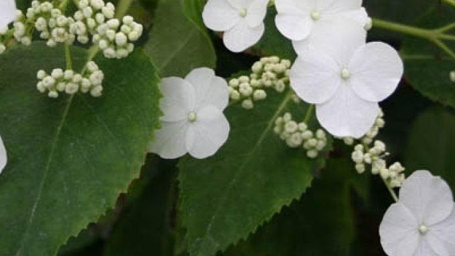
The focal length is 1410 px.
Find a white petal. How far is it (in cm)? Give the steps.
Position in the image: (375, 71)
Edges: (370, 101), (381, 42)
Size in the image = sqrt((381 - 370)^2 + (101 - 42)^2) = 60 px
True size: about 1.5 cm
Depth = focal length * true size / size in the image = 1410 * 1.5 / 60 = 35.2 cm
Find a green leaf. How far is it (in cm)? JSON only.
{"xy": [58, 159], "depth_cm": 36.1}
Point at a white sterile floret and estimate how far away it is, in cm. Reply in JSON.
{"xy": [426, 232], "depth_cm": 36.8}
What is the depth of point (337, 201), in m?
0.45
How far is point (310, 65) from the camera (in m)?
0.35
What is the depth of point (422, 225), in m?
0.37
